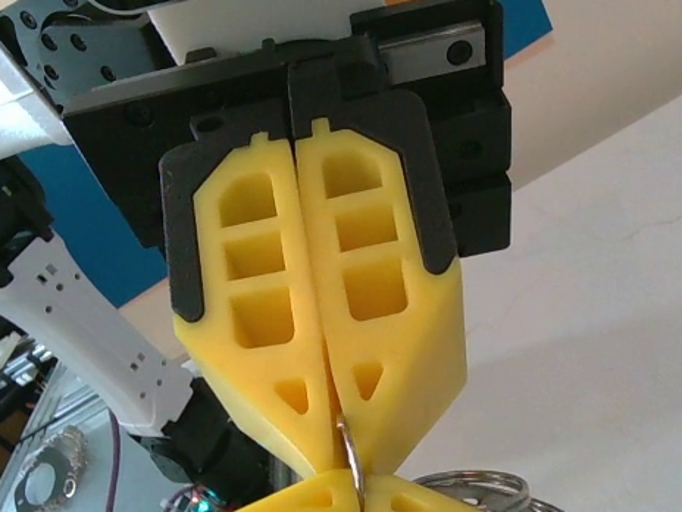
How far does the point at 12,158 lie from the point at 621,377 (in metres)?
0.490

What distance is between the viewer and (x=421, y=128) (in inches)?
4.39

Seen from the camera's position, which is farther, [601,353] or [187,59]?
[601,353]

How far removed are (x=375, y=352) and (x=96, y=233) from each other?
0.774m

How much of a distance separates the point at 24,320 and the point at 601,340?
1.534 ft

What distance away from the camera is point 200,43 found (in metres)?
0.135

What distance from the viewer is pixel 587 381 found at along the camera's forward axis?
46.9cm

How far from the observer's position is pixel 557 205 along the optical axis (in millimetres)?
663

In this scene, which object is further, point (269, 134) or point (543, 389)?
point (543, 389)

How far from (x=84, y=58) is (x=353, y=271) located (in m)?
0.167

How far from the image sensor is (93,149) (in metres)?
0.133

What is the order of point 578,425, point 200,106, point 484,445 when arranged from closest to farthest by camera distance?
point 200,106
point 578,425
point 484,445

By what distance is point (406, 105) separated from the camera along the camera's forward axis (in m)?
0.115

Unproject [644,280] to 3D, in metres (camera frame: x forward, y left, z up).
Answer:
(0.513, -0.276, -0.022)

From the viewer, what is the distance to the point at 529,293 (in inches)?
22.99

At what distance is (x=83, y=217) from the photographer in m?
0.777

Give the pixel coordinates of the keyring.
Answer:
(352, 452)

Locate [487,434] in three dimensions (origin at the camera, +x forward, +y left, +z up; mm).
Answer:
(486, -127, -154)
